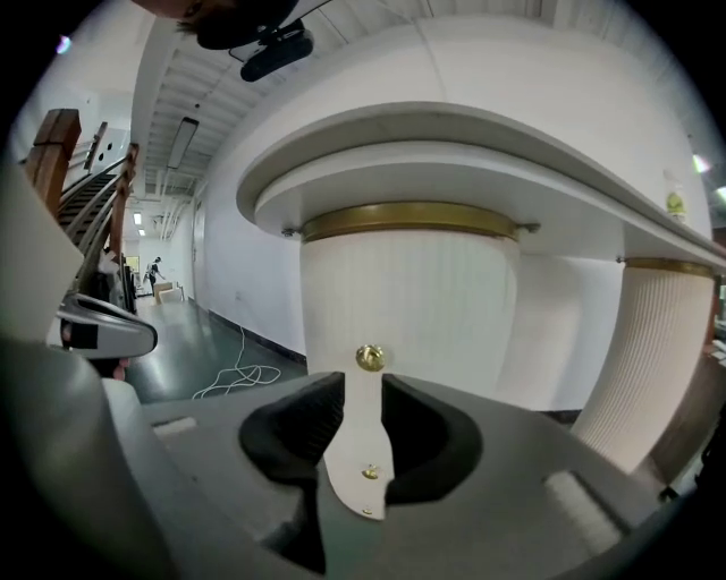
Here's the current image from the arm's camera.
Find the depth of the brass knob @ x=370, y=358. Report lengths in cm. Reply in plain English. Estimated at 15.1 centimeters.
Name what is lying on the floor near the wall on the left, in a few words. a loosely coiled white cable
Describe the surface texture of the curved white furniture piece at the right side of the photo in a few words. vertical ribbed or fluted lines
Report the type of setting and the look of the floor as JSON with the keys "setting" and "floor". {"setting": "indoor room or workshop", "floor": "shiny dark green-grey"}
